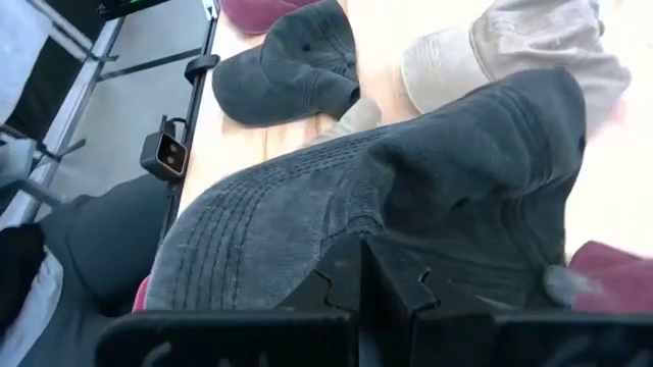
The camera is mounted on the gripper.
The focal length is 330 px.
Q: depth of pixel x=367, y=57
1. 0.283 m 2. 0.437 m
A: 2. 0.437 m
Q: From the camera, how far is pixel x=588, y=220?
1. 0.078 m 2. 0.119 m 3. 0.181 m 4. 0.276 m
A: 4. 0.276 m
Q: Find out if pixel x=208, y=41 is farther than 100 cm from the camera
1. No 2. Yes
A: 1. No
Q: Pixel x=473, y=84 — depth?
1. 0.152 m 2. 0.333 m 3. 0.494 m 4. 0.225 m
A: 2. 0.333 m
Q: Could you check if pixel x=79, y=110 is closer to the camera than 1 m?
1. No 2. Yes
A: 1. No
